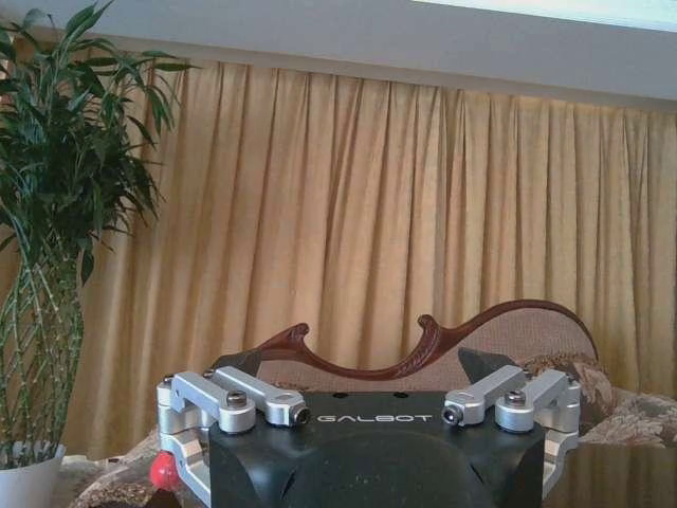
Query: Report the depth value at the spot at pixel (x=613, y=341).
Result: Around 2.49 meters.
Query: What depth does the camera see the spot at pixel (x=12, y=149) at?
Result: 1.51 meters or so.
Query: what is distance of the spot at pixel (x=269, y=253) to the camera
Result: 2.38 meters or so.
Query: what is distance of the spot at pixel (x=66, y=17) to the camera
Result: Maybe 2.00 meters.
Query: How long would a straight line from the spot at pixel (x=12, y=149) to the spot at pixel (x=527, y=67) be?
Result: Looks like 2.33 meters.
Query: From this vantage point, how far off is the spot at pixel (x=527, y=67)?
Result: 2.13 meters, roughly.
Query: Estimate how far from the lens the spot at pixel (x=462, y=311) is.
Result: 2.43 meters.
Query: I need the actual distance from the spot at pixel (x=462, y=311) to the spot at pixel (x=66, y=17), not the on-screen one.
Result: ~2.56 meters
